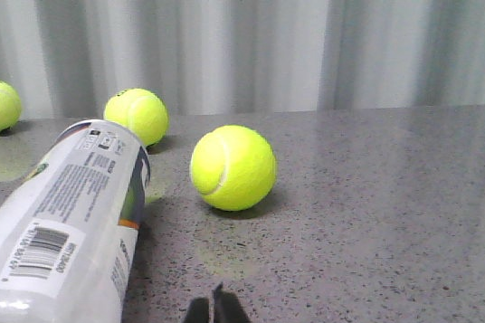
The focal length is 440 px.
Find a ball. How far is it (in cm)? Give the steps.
Location: (233, 166)
Edge pixels: (197, 190), (270, 144)
Size in pixels = sqrt((270 - 197)**2 + (190 - 144)**2) = 86 px
Physical size ~ 6.7 cm
Distance from the camera = focal length * physical size / size in pixels = 440 * 6.7 / 86 = 34.3 cm
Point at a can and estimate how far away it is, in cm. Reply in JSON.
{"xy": [56, 272], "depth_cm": 17.4}
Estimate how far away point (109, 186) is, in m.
0.25
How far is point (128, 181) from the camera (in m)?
0.26
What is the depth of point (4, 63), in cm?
62.7
